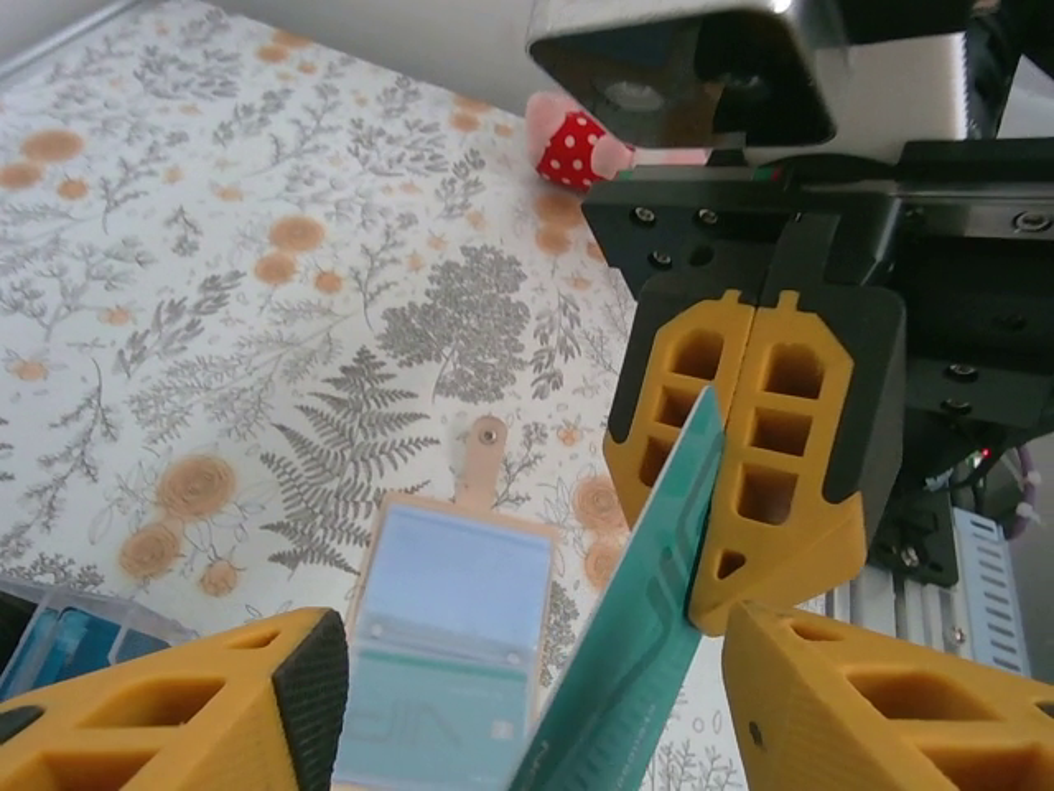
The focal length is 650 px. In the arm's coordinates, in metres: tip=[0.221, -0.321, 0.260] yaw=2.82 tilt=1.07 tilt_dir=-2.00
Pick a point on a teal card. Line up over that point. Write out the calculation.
Teal card: pixel (633, 643)
Spot straight below the gripper: (431, 788)
Gap right in the picture ≈ 0.020 m
Gap up in the picture ≈ 0.003 m
Picture right, in the arm's axes = (cos(yaw), sin(yaw)) = (cos(2.82), sin(2.82)) = (-0.949, 0.316)
Picture up, in the arm's axes = (-sin(yaw), cos(yaw)) = (-0.316, -0.949)
Move = gap right × picture right + gap up × picture up = 0.020 × (-0.949, 0.316) + 0.003 × (-0.316, -0.949) = (-0.020, 0.003) m
New position = tip + move = (0.221, -0.321) + (-0.020, 0.003) = (0.201, -0.318) m
Distance to move = √((-0.020)² + 0.003²) = 0.02022 m
Lined up to begin with (within 0.02 m)? 0.02022 ≥ 0.02, so no
